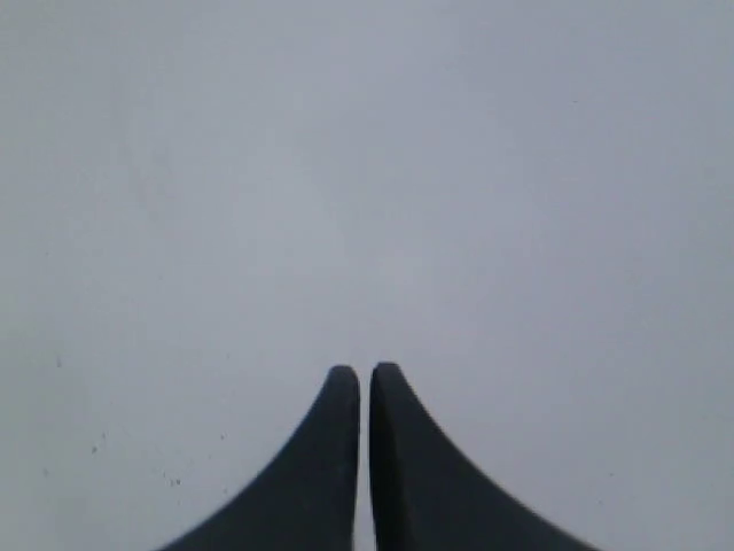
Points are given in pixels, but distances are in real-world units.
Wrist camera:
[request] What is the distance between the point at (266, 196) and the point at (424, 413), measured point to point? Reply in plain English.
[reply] I get 24.8 cm.
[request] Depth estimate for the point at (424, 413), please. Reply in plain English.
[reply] Estimated at 9.4 cm.
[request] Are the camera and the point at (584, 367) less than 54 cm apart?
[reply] yes
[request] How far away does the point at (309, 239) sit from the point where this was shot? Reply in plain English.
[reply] Around 32.2 cm.
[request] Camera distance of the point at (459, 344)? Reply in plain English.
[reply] 31.2 cm from the camera.
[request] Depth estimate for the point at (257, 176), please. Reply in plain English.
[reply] I'd estimate 32.7 cm.
